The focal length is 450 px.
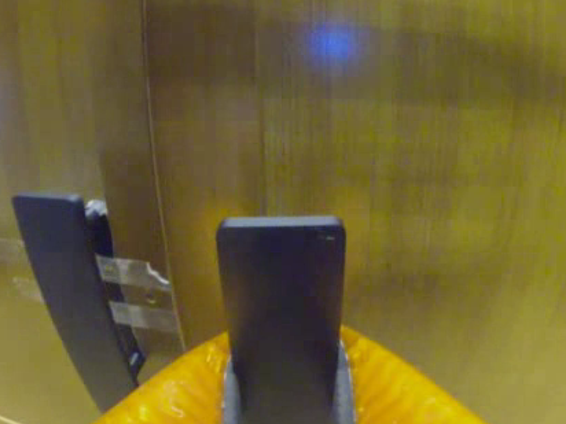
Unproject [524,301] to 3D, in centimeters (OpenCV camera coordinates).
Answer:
(11.0, 4.9, 17.9)

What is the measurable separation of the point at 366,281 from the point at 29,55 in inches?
6.89

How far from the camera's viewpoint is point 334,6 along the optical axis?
0.418ft

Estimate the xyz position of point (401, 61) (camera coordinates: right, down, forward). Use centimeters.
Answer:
(4.0, -5.6, 13.4)

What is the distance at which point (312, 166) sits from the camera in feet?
0.507

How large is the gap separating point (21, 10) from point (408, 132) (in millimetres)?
162

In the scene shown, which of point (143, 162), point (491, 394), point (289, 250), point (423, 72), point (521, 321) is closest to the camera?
point (289, 250)

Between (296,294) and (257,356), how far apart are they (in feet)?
0.087

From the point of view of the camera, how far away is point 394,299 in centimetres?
18.2

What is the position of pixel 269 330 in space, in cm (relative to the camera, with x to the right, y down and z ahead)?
(-0.4, 3.8, 12.2)

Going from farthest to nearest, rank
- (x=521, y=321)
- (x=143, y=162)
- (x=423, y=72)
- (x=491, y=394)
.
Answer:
1. (x=491, y=394)
2. (x=521, y=321)
3. (x=143, y=162)
4. (x=423, y=72)

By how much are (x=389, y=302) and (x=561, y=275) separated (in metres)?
0.082

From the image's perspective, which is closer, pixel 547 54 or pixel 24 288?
pixel 547 54

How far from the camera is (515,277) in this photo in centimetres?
17.3

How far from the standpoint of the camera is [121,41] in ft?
0.447

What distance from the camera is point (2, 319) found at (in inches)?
9.18

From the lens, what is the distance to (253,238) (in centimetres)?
11.3

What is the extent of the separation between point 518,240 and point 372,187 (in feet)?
0.228

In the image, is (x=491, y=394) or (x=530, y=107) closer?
(x=530, y=107)

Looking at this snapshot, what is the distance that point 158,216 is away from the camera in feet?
0.556

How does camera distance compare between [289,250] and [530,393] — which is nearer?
[289,250]

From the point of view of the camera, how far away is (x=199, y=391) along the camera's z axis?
0.364 feet

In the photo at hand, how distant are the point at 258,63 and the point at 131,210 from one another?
3.26 inches
